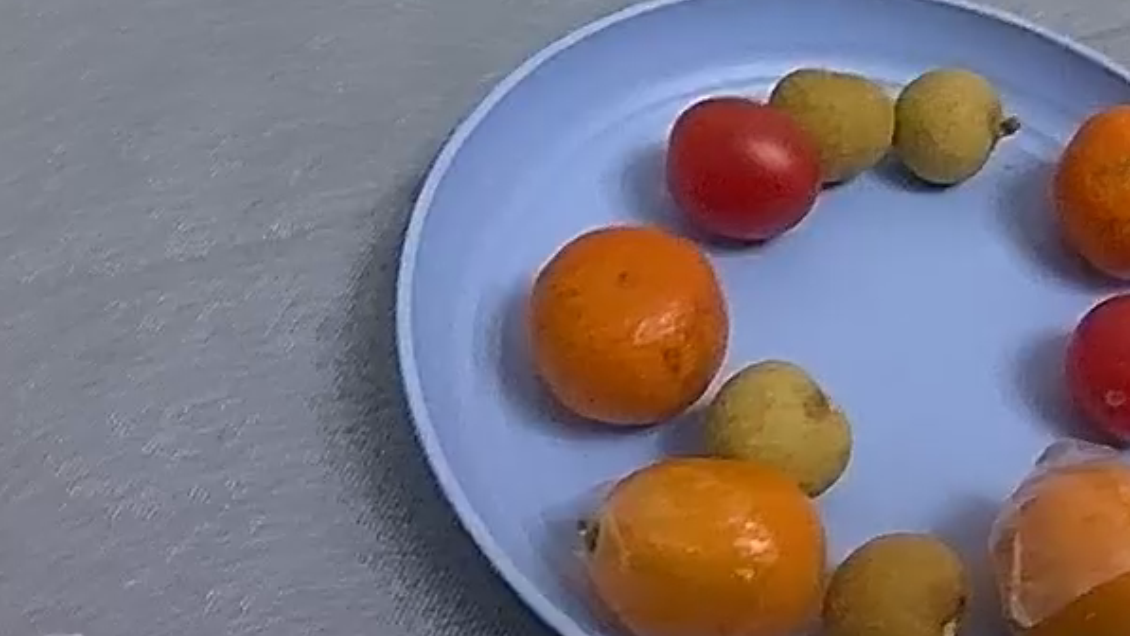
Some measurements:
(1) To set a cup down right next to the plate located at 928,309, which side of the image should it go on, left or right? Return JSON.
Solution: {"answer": "right"}
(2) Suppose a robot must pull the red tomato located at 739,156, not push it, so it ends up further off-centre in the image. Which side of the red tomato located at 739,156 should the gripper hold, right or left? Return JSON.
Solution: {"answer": "right"}
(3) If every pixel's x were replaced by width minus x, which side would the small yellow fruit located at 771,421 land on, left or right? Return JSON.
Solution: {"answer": "left"}
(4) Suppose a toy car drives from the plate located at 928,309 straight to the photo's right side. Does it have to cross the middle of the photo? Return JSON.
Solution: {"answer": "no"}
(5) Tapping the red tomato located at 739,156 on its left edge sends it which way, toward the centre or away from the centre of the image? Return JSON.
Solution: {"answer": "away from the centre"}
